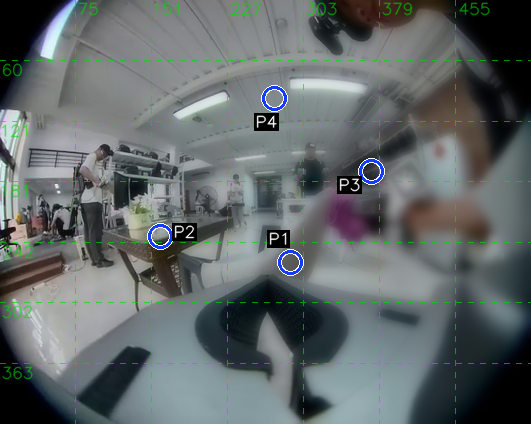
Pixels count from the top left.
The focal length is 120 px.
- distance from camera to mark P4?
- ~6.7ft
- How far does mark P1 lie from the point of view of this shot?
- ~0.8ft
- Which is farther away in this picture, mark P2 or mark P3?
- mark P3
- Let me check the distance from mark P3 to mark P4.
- ~8.5ft
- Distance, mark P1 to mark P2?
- ~1.4ft
